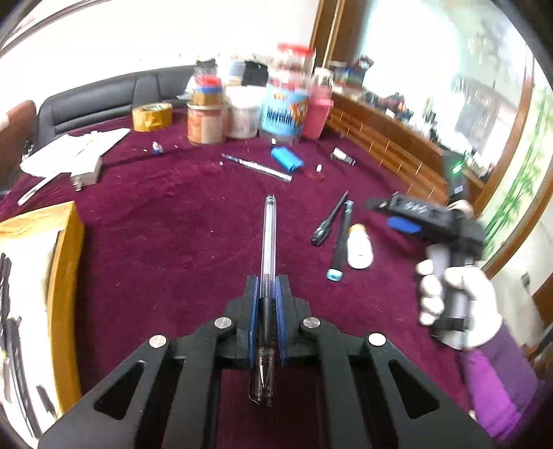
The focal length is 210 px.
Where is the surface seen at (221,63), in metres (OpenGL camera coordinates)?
(-0.115, 0.417, -0.417)

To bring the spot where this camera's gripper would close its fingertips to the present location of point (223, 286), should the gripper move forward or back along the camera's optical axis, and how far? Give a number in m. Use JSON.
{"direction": "forward", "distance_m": 0.066}

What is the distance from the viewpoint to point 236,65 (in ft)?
1.368

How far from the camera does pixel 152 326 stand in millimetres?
152

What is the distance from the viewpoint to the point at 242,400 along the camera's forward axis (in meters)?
0.124

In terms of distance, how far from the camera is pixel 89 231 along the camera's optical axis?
0.664 ft

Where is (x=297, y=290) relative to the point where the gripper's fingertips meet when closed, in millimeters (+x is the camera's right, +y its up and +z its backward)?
(32, -29, -76)

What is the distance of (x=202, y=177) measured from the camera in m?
0.316

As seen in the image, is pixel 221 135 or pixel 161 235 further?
pixel 221 135

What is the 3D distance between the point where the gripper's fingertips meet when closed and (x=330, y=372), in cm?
8.2

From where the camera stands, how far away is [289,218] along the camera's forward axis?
0.283 metres

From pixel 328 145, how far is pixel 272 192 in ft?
0.904

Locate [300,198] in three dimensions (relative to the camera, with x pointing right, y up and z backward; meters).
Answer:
(0.051, 0.044, -0.320)

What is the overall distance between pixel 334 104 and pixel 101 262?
1.421m

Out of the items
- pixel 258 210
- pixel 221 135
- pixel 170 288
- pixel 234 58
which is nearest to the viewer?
pixel 170 288

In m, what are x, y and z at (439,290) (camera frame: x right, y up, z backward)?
(0.196, -0.072, -0.173)

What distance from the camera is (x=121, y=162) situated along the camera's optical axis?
31.9cm

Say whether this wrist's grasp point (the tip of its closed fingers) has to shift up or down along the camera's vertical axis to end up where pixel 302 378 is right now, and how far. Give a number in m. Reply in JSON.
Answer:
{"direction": "down", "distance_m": 0.091}

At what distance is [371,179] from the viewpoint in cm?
41.9

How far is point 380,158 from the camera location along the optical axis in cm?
94.5

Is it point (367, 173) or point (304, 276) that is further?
point (367, 173)

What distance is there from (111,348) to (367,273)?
0.284 metres

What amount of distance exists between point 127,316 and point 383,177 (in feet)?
1.668

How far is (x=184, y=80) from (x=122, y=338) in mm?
1471

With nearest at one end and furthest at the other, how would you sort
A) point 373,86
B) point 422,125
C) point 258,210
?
point 258,210, point 422,125, point 373,86

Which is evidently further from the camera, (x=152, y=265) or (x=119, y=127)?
(x=119, y=127)

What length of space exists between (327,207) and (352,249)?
0.099 meters
